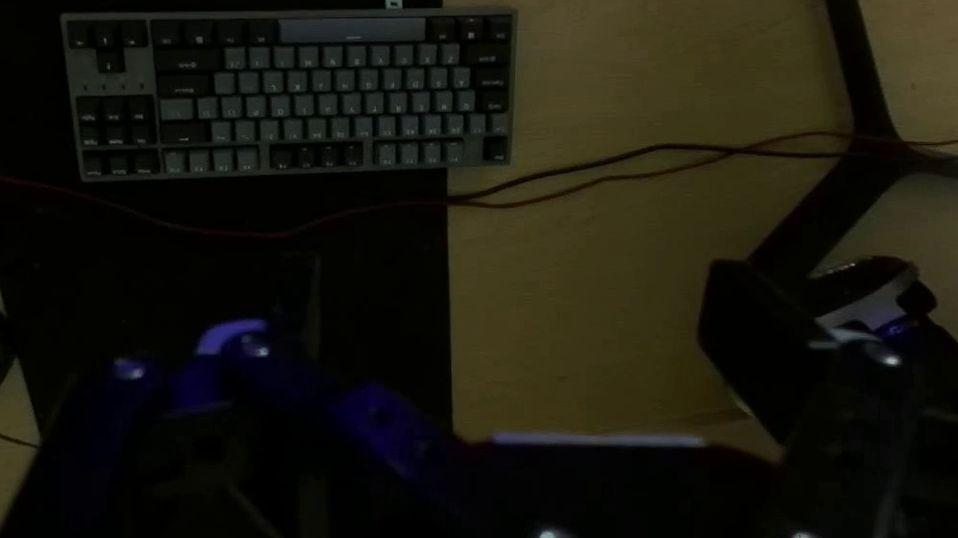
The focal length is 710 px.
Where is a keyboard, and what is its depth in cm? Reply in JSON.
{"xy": [313, 91], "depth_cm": 57.2}
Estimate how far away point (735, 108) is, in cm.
65.0
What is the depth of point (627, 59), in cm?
62.1
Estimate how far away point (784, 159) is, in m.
0.676
